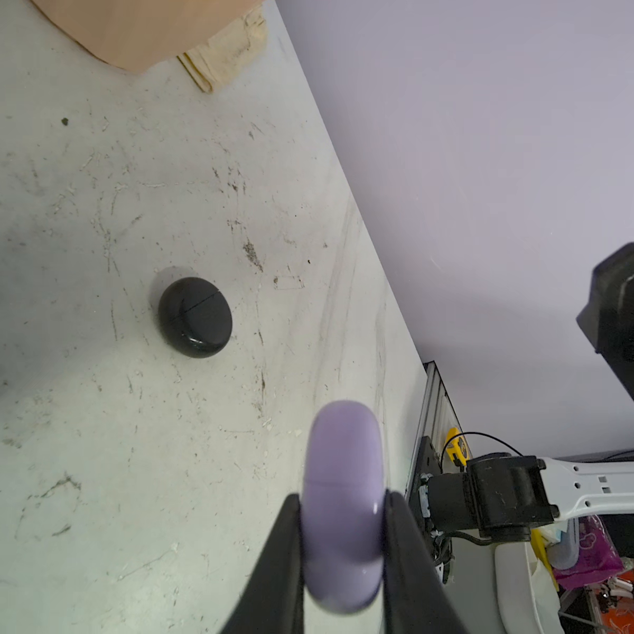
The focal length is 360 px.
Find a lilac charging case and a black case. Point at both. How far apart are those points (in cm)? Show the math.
Lilac charging case: pixel (344, 510), depth ≈ 8.0 cm
Black case: pixel (194, 317), depth ≈ 21.9 cm
Offset in the image plane ≈ 10.0 cm
Depth offset = 21.9 - 8.0 = 13.9 cm
Distance = √(offset in the image plane² + depth offset²) = √(10.0² + 13.9²) = 17.1 cm
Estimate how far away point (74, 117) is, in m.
0.211
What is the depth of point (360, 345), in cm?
46.3
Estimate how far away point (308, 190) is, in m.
0.465
